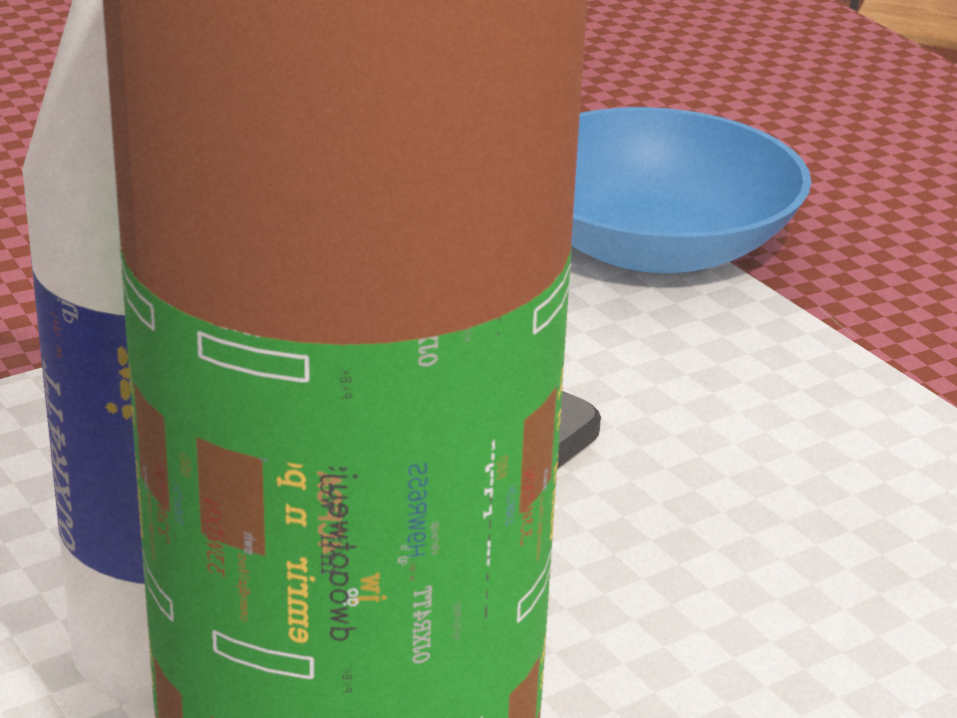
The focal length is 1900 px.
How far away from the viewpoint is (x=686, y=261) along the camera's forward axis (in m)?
0.662

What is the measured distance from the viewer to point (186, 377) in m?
0.350

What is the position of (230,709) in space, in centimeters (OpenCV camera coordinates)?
(-5.0, 7.1, 38.6)

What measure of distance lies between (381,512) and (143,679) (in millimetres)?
147

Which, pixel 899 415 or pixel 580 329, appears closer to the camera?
pixel 899 415

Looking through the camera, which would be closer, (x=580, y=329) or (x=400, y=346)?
(x=400, y=346)

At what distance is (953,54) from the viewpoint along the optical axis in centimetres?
289.1

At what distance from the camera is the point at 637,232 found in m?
0.649

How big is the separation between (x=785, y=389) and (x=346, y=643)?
286mm

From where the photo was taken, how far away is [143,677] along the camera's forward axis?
18.71 inches

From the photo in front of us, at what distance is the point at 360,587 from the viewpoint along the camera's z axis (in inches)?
14.30

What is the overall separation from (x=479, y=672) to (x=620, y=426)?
22.1cm

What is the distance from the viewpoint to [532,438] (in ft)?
1.214

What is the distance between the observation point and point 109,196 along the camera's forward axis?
408mm

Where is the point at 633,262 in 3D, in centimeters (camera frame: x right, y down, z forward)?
(5.4, -3.4, 66.6)

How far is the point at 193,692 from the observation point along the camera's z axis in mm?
392

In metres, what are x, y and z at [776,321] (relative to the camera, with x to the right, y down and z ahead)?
(0.103, -0.013, 0.660)

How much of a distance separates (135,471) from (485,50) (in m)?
0.170

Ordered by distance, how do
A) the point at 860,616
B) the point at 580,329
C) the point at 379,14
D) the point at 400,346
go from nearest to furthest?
the point at 379,14
the point at 400,346
the point at 860,616
the point at 580,329

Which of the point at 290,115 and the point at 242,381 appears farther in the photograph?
the point at 242,381

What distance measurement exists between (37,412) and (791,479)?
0.771 feet

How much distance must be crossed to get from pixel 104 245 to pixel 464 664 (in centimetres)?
12.0

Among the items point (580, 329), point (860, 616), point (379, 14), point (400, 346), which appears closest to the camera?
point (379, 14)
